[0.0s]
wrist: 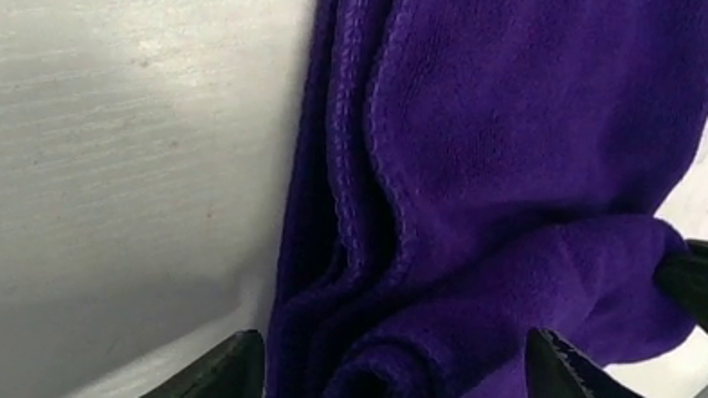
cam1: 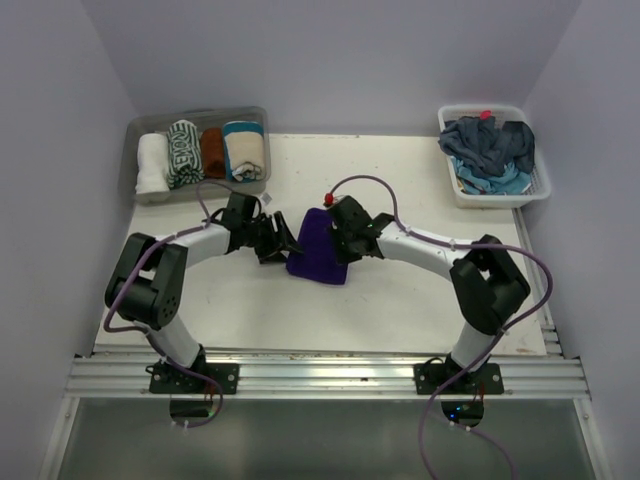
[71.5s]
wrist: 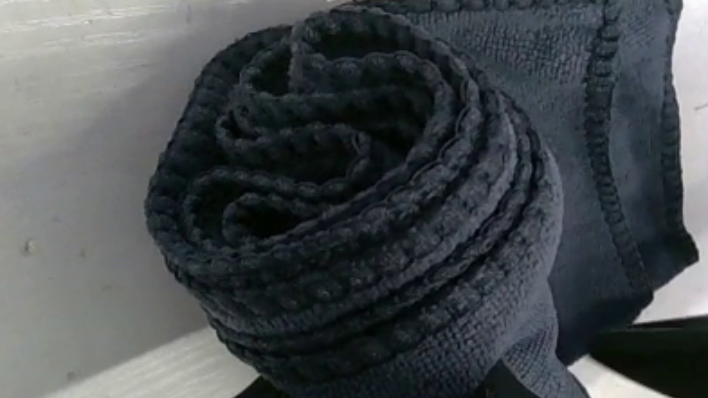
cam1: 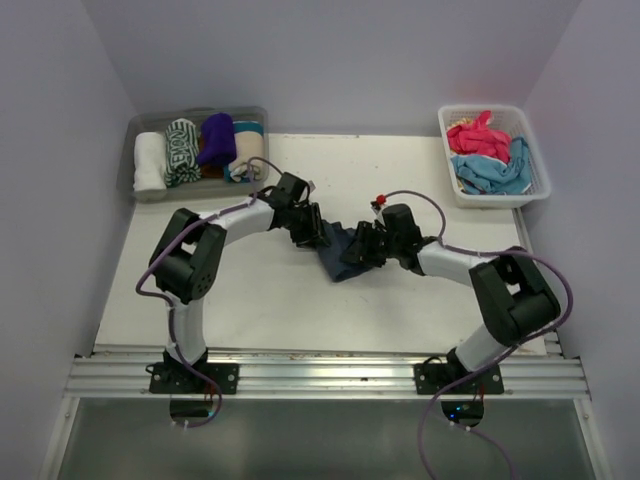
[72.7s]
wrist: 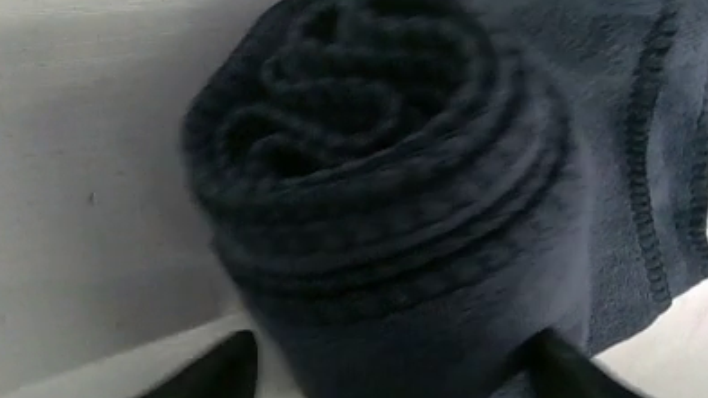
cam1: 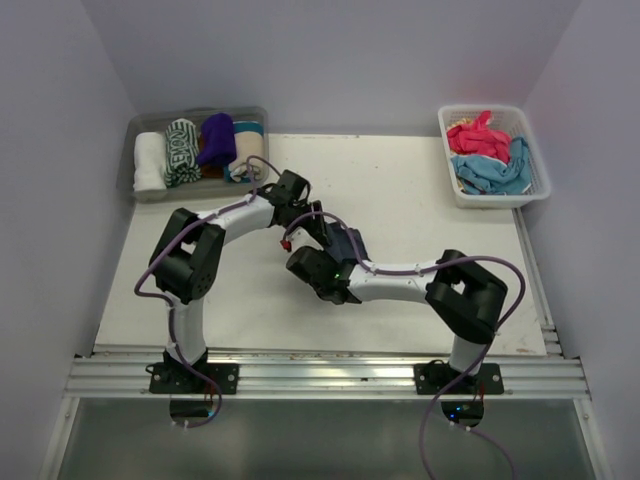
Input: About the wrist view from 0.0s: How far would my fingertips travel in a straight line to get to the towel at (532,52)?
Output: 7.9 centimetres
